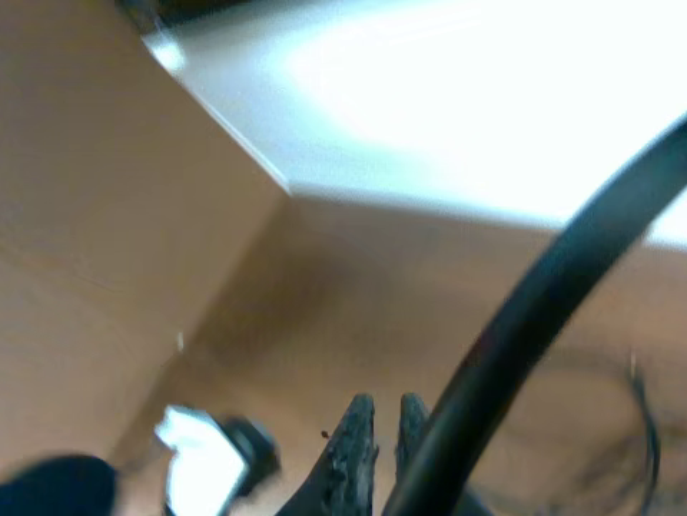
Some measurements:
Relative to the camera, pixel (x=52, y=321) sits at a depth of 85 centimetres.
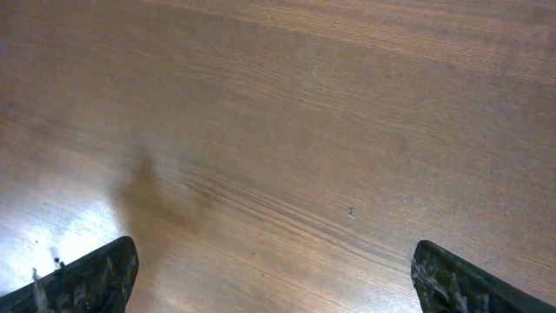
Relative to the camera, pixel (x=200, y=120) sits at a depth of 43 centimetres.
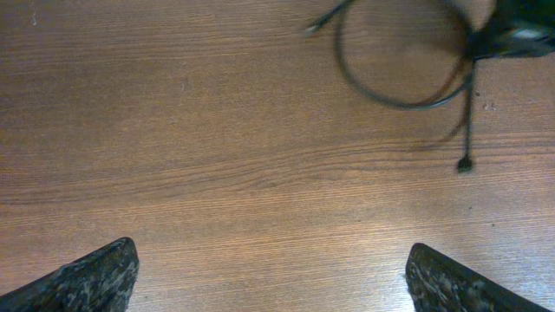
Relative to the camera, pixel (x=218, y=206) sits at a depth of 33 centimetres.
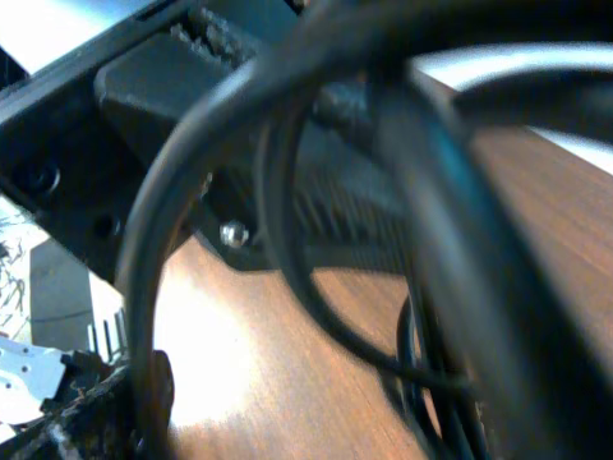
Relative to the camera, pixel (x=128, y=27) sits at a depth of 9 centimetres.
